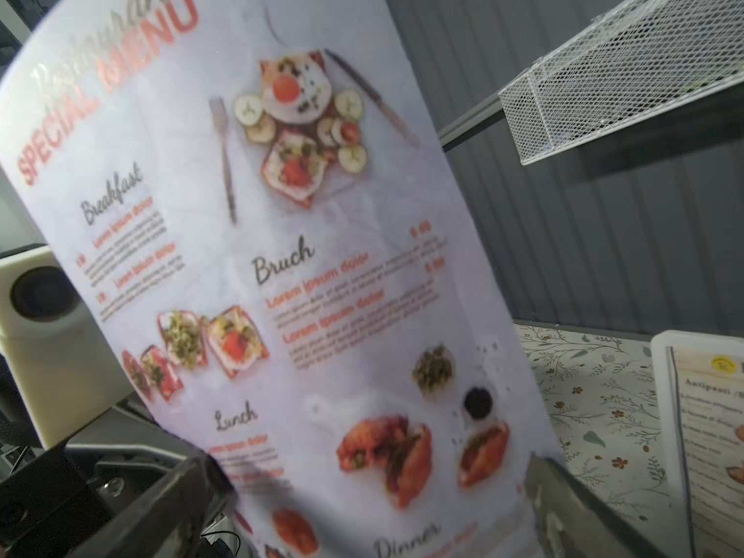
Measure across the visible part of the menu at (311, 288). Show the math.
Real span ≈ 11.5 cm
Edge pixels: (122, 364), (473, 224)
Apparent span = √((473 - 122)² + (364 - 224)²) = 378 px
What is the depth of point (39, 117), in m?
0.083
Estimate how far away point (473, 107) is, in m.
0.666
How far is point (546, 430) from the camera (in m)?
0.098
